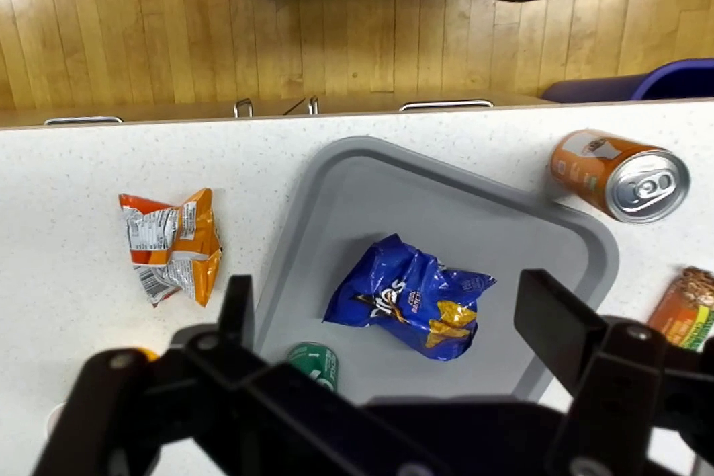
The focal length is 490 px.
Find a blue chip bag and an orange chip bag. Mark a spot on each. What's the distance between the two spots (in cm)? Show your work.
Blue chip bag: at (400, 293), depth ≈ 45.8 cm
Orange chip bag: at (173, 243), depth ≈ 45.2 cm
Difference in the image plane ≈ 21.5 cm
Depth difference = 45.8 − 45.2 = 0.6 cm
Total distance = √(difference in the image plane² + depth difference²) = √(21.5² + 0.6²) = 21.5 cm
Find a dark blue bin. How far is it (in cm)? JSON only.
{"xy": [684, 78], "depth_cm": 89.4}
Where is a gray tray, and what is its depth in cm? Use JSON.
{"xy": [377, 190], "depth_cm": 46.7}
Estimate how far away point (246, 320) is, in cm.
13.4
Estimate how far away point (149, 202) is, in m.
0.494
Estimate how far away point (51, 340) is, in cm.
56.6
